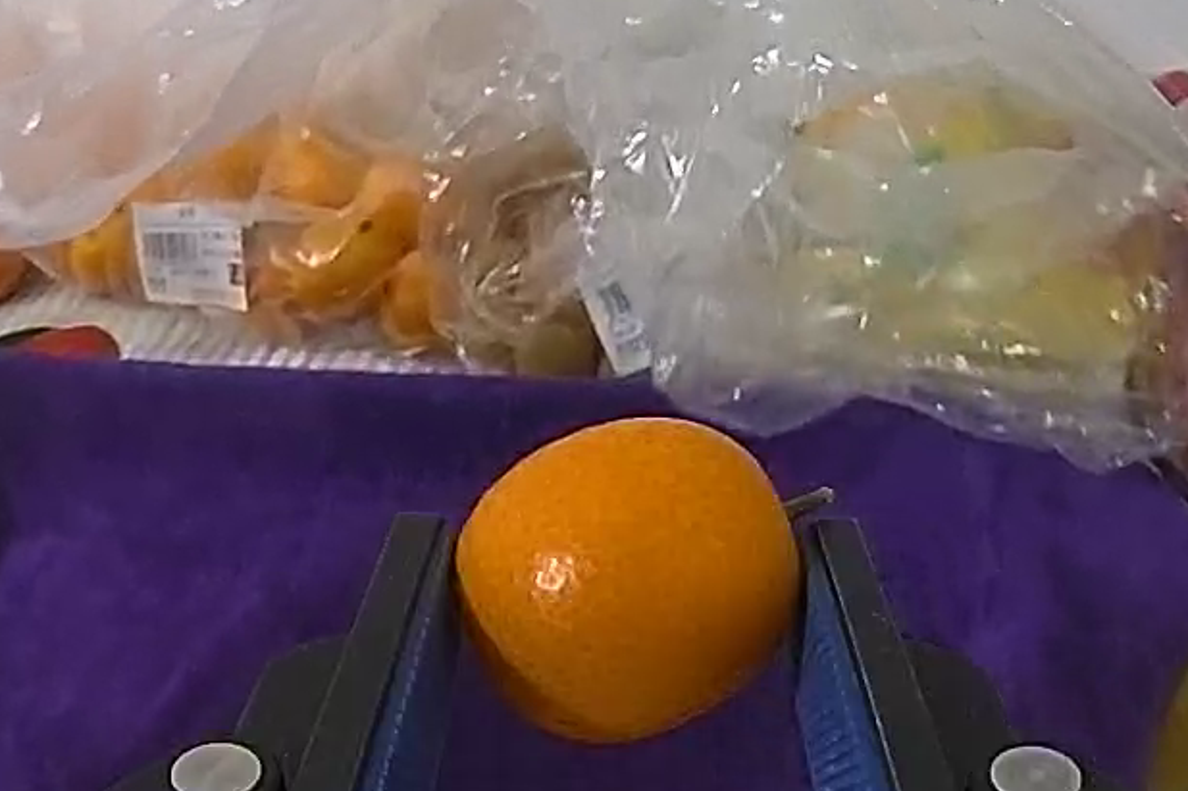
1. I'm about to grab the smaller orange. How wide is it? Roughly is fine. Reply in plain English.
The smaller orange is roughly 32 millimeters across.
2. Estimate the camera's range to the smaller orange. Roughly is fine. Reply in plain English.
In this image, the depth of the smaller orange is roughly 103 millimeters.
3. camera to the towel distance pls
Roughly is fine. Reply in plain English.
Measured from the camera, the towel is 319 millimeters away.
